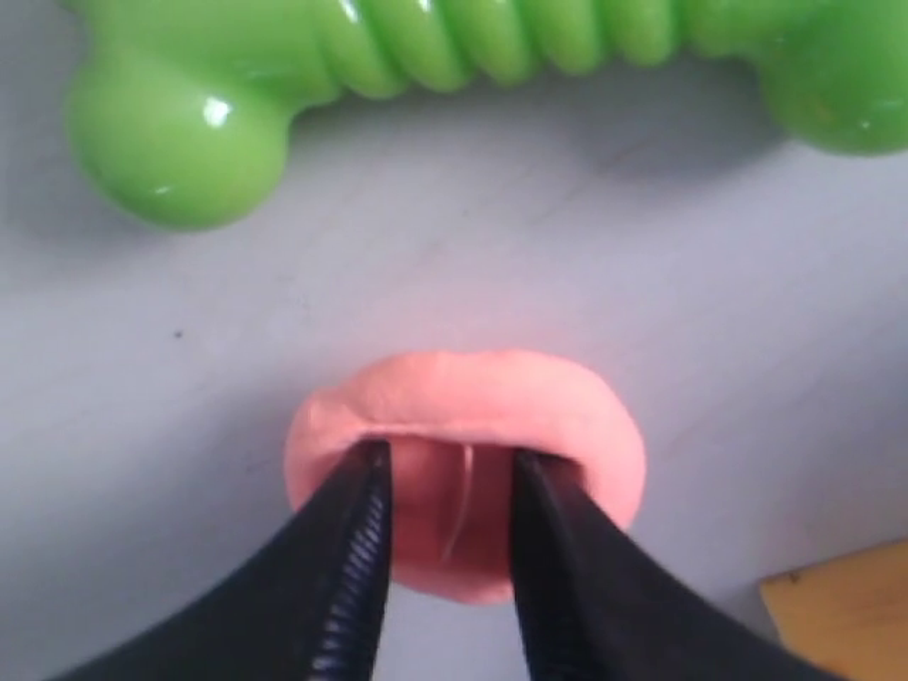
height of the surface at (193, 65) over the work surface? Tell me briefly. It's 1.0 in up.
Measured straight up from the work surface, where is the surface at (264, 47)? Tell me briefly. Its height is 1.0 in.
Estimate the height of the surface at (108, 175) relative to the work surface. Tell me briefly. It's 1.0 in up.
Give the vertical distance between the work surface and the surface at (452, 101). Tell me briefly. Its height is 0.0 in.
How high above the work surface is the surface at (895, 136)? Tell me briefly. Its height is 0.8 in.
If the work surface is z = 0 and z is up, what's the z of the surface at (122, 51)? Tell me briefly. It's 1.1 in up.
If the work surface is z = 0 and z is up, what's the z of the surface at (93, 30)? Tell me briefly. It's 1.0 in up.
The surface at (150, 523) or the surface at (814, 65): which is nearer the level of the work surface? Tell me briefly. The surface at (150, 523) is lower.
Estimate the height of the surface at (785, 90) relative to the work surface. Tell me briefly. Its height is 0.6 in.
